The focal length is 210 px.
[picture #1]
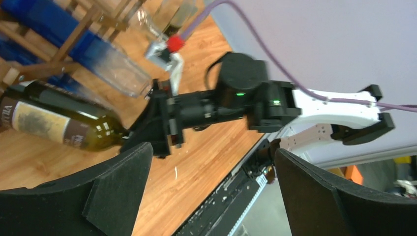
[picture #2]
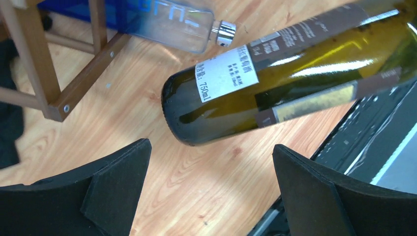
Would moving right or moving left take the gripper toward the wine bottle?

Right

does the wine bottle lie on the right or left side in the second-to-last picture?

Left

